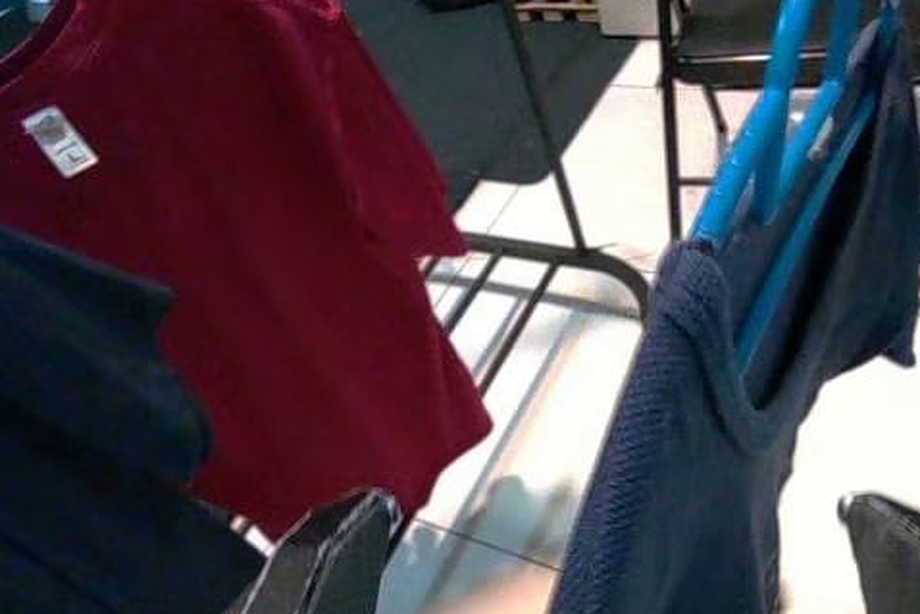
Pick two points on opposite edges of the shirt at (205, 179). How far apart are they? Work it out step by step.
Actual size ≈ 50.8 cm
Edge pixels: (52, 11), (457, 454)
Size in pixels = √((457 − 52)² + (454 − 11)²) = 600 px
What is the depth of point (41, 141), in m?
0.47
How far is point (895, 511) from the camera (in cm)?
10.2
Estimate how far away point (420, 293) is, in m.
0.70
